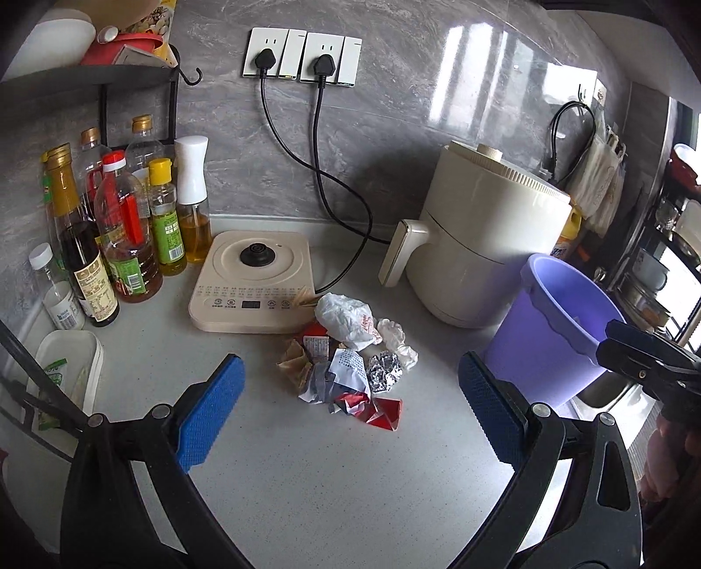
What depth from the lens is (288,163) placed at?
41.9 cm

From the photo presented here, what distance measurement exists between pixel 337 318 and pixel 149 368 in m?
0.237

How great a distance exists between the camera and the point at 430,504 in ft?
0.623

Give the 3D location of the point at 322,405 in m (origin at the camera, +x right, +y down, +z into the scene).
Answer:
(-0.030, 0.135, 0.269)

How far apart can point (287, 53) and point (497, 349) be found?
0.523m

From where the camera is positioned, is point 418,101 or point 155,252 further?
point 418,101

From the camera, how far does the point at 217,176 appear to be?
1.324 feet

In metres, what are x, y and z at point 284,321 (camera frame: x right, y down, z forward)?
(-0.079, 0.050, 0.318)

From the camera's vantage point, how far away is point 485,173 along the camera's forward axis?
0.927 ft

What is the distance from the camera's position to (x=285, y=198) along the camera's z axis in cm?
45.9

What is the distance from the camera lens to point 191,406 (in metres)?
0.068

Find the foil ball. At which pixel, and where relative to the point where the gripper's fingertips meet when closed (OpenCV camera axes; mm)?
(384,371), offset (39, 65, 152)

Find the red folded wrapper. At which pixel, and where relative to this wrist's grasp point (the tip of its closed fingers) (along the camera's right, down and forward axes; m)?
[386, 414], offset (0.040, 0.112, 0.138)

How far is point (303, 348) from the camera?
298 mm

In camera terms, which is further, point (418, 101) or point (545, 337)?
point (418, 101)

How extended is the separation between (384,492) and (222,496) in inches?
6.01

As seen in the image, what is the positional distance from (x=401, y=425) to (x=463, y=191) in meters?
0.297

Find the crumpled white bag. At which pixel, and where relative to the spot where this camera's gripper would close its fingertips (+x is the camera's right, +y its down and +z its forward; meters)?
(348,321), offset (-0.002, 0.007, 0.143)

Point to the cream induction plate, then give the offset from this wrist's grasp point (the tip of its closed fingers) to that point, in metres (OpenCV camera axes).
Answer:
(254,280), offset (-0.135, -0.035, 0.236)

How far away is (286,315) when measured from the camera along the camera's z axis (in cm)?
32.6

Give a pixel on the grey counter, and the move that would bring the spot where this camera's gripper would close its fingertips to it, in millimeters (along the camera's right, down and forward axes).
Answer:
(332, 494), offset (-16, 164, 61)

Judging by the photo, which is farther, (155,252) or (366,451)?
(155,252)
